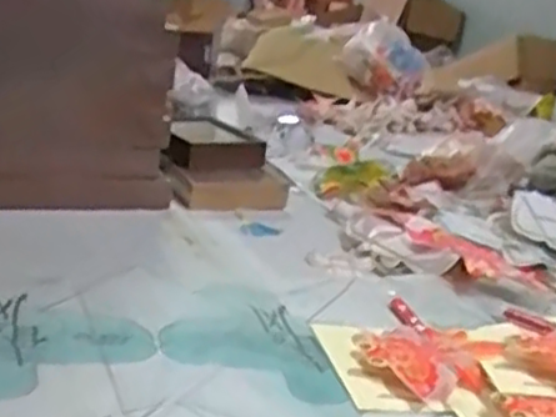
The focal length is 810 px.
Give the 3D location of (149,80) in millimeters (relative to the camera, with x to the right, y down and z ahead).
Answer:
(-196, -195, 1221)

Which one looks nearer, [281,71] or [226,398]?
[226,398]

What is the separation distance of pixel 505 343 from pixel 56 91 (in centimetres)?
73.5

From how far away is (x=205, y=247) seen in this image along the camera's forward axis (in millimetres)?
1113

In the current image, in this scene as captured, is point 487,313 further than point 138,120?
No

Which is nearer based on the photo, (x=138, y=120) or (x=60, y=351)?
(x=60, y=351)

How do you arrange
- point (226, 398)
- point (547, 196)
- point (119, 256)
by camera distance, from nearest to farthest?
point (226, 398), point (119, 256), point (547, 196)

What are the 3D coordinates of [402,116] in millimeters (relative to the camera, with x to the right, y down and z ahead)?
(321, -238, 2111)

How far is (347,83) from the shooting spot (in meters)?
2.427

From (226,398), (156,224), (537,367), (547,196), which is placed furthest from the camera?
(547,196)

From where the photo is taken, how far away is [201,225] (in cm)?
120.0

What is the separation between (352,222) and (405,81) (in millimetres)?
1179

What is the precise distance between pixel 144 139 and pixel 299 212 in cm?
30.5

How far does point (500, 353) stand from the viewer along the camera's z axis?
0.886m

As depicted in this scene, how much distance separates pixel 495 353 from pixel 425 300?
0.160 metres

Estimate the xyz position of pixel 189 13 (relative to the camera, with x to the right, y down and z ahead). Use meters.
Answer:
(-0.220, -0.486, 1.984)

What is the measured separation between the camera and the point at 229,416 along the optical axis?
72.7 cm

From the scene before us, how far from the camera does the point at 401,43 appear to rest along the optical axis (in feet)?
7.810

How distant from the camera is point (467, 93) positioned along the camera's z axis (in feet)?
7.442

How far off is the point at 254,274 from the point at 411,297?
19.9cm

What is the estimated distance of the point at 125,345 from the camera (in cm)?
81.6

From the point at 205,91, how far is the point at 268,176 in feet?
1.613

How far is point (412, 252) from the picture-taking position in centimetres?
116.6
